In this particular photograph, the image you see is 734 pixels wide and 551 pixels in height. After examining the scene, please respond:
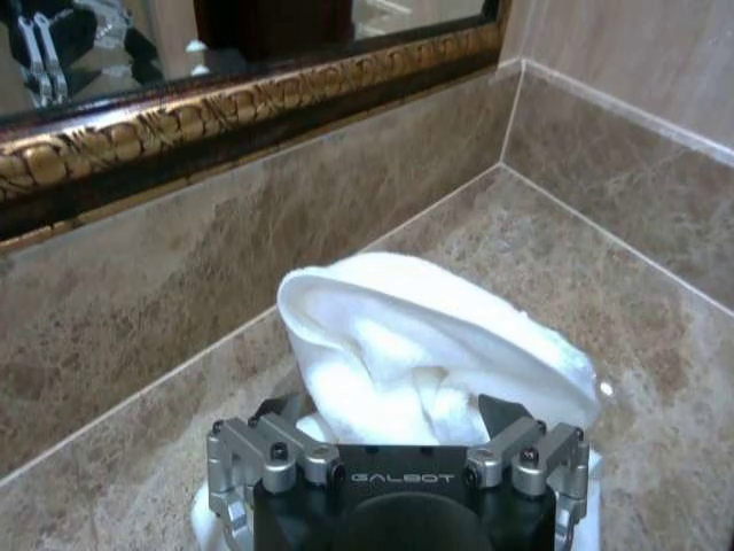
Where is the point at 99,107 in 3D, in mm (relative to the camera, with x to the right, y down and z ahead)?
(-156, -74, 212)

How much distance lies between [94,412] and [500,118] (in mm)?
547

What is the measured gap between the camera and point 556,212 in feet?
1.768

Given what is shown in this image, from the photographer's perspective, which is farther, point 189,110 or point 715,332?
point 715,332

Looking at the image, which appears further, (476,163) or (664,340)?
(476,163)

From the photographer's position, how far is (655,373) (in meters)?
0.381

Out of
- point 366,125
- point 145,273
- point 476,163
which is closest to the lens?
point 145,273

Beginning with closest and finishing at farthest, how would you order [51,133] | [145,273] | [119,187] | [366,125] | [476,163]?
[51,133], [119,187], [145,273], [366,125], [476,163]

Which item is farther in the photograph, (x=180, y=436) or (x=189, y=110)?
(x=180, y=436)

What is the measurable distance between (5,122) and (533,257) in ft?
1.603

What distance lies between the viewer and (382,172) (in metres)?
0.412

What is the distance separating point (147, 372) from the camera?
0.306 meters

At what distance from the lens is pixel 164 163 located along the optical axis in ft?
0.803

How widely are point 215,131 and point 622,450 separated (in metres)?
0.386

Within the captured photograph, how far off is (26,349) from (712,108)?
65.2 cm

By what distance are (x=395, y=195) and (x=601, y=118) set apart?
290mm

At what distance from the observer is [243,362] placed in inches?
13.44

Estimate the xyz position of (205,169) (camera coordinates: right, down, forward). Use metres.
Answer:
(-0.121, -0.060, 0.271)

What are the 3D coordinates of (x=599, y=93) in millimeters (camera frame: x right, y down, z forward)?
(300, -183, 487)

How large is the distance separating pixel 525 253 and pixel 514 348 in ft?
0.955

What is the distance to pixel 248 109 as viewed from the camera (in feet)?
0.859

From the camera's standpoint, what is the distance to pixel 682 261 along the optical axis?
18.23 inches

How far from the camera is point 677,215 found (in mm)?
455
